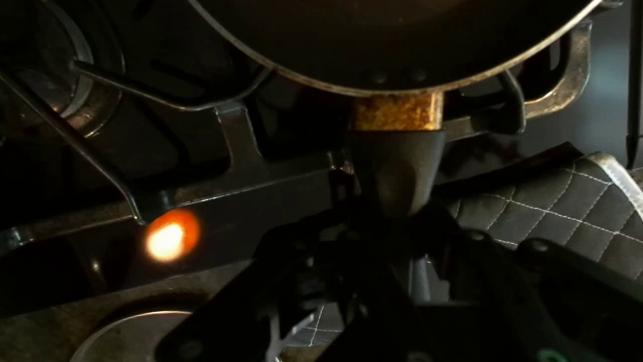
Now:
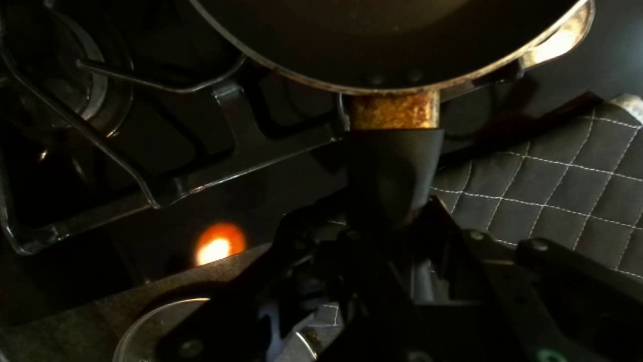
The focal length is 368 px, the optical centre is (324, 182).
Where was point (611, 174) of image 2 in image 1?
[579, 221]
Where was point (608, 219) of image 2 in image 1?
hidden
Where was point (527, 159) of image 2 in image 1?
[510, 203]
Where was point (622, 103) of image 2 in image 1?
[599, 161]
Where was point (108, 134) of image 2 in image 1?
[87, 135]
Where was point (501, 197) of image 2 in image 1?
hidden
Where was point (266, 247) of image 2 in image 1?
[246, 262]
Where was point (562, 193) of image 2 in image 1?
[536, 236]
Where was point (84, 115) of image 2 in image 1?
[63, 114]
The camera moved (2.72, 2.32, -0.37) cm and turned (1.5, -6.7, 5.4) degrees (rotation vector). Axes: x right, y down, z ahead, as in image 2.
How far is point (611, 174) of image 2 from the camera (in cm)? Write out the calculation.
In image 1: (579, 221)
Lens distortion: small
With the camera's turn undone = (579, 221) rotated by (-1.5, 6.7, -5.4) degrees = (653, 206)
Shift in x = 653 - 611 = 42 px
Pixels from centre = 653 - 324 = 329 px
Depth = (focal length * move right - pixels from centre * move ahead) / shift = (368 * 2.72 - 329 * (-0.37)) / 42 = (1000.96 - (-121.73)) / 42 = 1122.69 / 42 = 26.7 cm
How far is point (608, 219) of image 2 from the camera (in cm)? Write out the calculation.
In image 1: hidden, so can't triangulate
Depth by eye: about 27.2 cm
